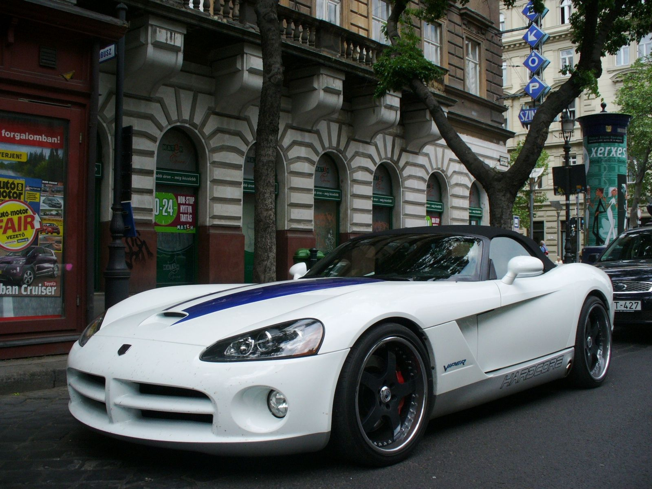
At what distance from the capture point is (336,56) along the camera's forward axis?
15.4m

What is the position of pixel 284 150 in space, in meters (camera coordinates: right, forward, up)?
(-0.96, 15.27, 2.20)

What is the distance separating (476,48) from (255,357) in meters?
22.6

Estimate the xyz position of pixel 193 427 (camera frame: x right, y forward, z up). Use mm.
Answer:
(-617, 3053, -854)

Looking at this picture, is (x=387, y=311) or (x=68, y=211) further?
(x=68, y=211)

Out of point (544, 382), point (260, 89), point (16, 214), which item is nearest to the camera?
point (544, 382)

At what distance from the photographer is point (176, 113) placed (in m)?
13.0

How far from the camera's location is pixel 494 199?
1302 cm

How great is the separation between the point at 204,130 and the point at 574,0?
7.94 meters

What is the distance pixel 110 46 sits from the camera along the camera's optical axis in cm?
819

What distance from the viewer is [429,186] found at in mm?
21047

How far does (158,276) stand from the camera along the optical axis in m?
13.1

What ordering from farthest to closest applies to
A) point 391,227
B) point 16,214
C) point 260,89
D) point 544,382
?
point 391,227, point 260,89, point 16,214, point 544,382

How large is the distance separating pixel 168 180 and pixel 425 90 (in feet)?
18.4

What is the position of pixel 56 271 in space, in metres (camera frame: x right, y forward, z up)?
(-3.05, 7.38, -0.31)

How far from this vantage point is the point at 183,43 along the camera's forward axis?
12.8 meters

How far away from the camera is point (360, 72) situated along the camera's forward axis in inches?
620

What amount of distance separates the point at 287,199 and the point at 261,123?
20.7 ft

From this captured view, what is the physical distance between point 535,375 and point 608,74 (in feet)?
161

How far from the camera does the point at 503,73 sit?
50906 mm

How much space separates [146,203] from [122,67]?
4.48 metres

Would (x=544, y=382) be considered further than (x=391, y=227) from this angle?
No

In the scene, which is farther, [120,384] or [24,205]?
[24,205]
